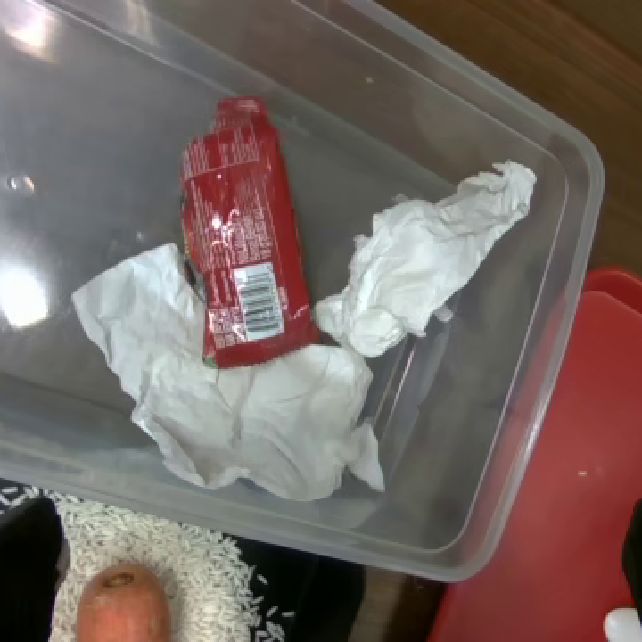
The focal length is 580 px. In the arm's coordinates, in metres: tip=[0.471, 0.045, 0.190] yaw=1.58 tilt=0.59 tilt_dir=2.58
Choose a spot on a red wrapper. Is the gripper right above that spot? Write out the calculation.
Red wrapper: pixel (238, 216)
Spot straight below the gripper: (215, 413)
Gap right in the image ≈ 0.007 m
Gap up in the image ≈ 0.085 m
Image right, in the arm's axes = (cos(yaw), sin(yaw)) = (cos(1.58), sin(1.58)) = (-0.009, 1.000)
Image up, in the arm's axes = (-sin(yaw), cos(yaw)) = (-1.000, -0.009)
Move = gap right · image right + gap up · image up = 0.007 · (-0.009, 1.000) + 0.085 · (-1.000, -0.009) = (-0.085, 0.006) m
Goal = tip + move = (0.471, 0.045) + (-0.085, 0.006) = (0.386, 0.051) m
Length of the move = √((-0.085)² + 0.006²) = 0.085 m
Lined up (within 0.02 m)? 0.085 ≥ 0.02, so no
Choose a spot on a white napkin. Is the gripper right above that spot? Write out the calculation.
White napkin: pixel (254, 421)
Spot straight below the gripper: (215, 413)
Gap right in the image ≈ 0.018 m
Gap up in the image ≈ -0.004 m
Image right, in the arm's axes = (cos(yaw), sin(yaw)) = (cos(1.58), sin(1.58)) = (-0.009, 1.000)
Image up, in the arm's axes = (-sin(yaw), cos(yaw)) = (-1.000, -0.009)
Move = gap right · image right + gap up · image up = 0.018 · (-0.009, 1.000) + (-0.004) · (-1.000, -0.009) = (0.004, 0.018) m
Goal = tip + move = (0.471, 0.045) + (0.004, 0.018) = (0.475, 0.063) m
Length of the move = √(0.004² + 0.018²) = 0.018 m
Lined up (within 0.02 m)? 0.018 < 0.02, so yes
